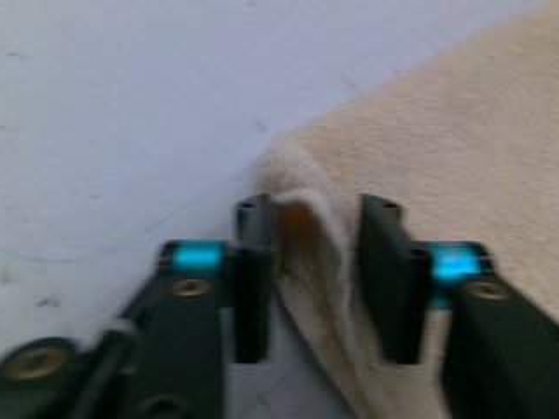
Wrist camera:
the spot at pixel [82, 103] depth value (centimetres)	13.3
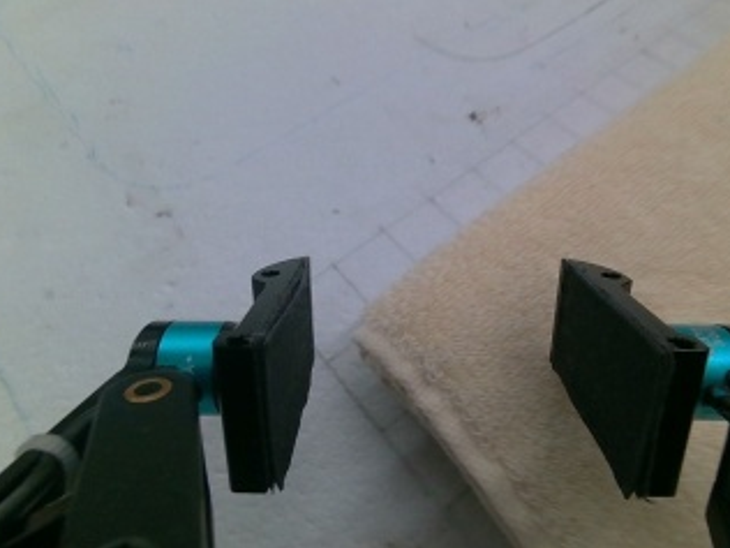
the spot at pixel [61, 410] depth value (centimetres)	13.5
